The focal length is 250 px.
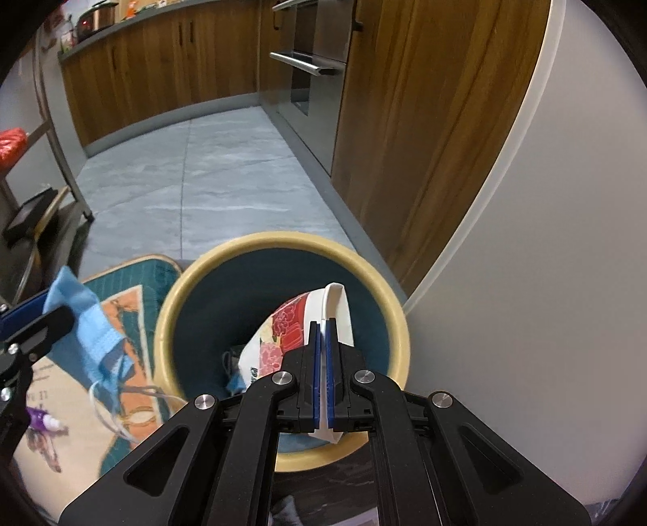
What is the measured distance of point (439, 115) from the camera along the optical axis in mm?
258

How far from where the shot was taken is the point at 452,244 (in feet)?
0.620

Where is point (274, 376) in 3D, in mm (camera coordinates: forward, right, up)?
(78, -17, -37)

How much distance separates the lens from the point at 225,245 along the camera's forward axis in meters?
0.281

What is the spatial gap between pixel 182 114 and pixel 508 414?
1.732 meters

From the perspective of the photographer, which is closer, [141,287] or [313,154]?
[141,287]

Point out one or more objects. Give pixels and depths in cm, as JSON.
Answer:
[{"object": "flowered paper cup", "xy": [283, 336], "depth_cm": 15.2}]

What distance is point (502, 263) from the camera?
142mm

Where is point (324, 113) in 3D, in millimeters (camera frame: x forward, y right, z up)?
(554, 1, 397)

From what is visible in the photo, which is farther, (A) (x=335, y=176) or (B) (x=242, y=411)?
(A) (x=335, y=176)

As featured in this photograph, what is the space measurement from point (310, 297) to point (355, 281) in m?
0.150

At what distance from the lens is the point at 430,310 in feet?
0.763

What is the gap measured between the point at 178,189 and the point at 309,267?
2.348 ft

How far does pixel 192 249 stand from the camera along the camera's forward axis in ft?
1.972

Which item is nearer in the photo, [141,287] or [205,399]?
[205,399]

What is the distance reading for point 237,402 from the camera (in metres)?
0.071

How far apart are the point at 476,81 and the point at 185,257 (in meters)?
0.697

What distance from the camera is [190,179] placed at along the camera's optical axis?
78.5 centimetres
